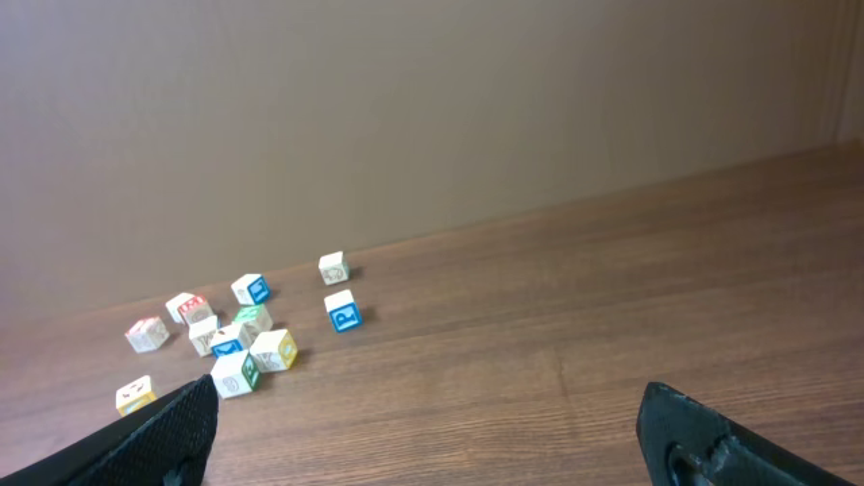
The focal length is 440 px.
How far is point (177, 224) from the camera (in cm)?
64.0
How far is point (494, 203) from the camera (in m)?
0.623
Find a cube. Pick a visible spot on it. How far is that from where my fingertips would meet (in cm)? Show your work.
Where the fingertips would meet: at (426, 402), depth ≈ 9.5 cm
Cube: at (235, 373), depth ≈ 39.7 cm
Forward = object depth - fingertip depth = 39.7 - 9.5 = 30.2 cm
Right of the fingertips ≈ -17.5 cm
Down from the fingertips ≈ 8.5 cm
Total distance = √(forward² + right² + down²) = √(30.2² + (-17.5)² + 8.5²) = 35.9 cm
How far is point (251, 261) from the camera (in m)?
0.665
